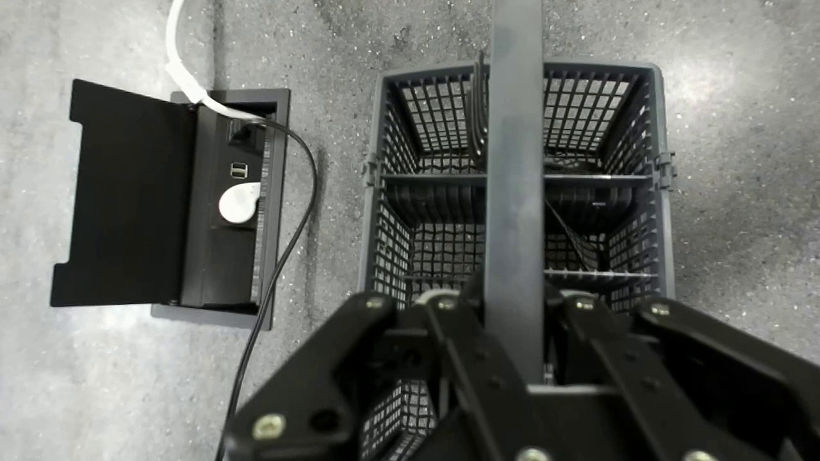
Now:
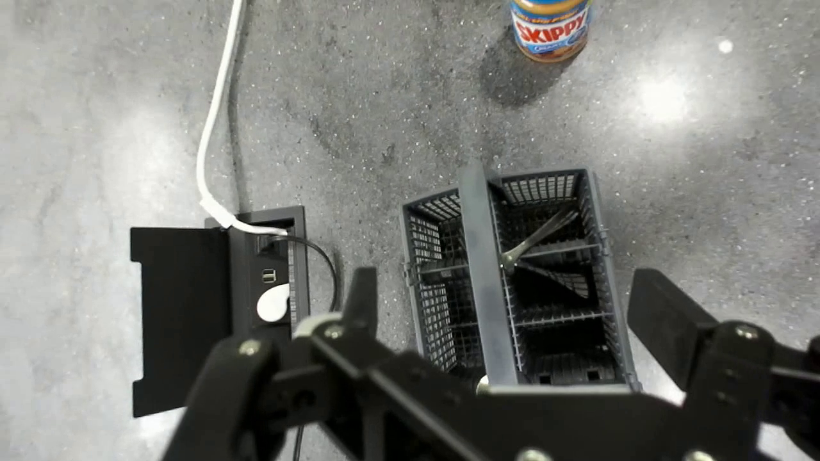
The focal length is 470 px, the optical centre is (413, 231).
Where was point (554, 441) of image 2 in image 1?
on the gripper
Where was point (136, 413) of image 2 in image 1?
[52, 303]
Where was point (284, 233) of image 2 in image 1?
[263, 119]
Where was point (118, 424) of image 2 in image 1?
[45, 317]
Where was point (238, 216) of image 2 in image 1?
[211, 93]
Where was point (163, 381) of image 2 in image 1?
[98, 274]
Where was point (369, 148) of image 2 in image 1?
[379, 27]
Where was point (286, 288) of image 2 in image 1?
[257, 187]
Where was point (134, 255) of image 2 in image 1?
[74, 113]
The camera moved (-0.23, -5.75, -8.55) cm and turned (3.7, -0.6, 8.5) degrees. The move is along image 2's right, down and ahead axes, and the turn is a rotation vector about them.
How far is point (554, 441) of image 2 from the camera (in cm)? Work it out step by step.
In image 1: it moves with the camera, so can't triangulate
Estimated depth ~ 7.8 cm
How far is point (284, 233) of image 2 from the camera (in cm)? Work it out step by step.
In image 1: (263, 119)
Lens distortion: small
With the camera's turn undone = (263, 119) rotated by (-3.7, 0.6, -8.5) degrees = (258, 173)
Disparity in y = 173 - 233 = -60 px
Pixels from centre = 173 - 231 = -58 px
Depth = (focal length * move down - pixels from centre * move ahead) / disparity = (470 * (-5.75) - (-58) * (-8.55)) / (-60) = (-2702.5 - 495.9) / (-60) = -3198.4 / (-60) = 53.3 cm
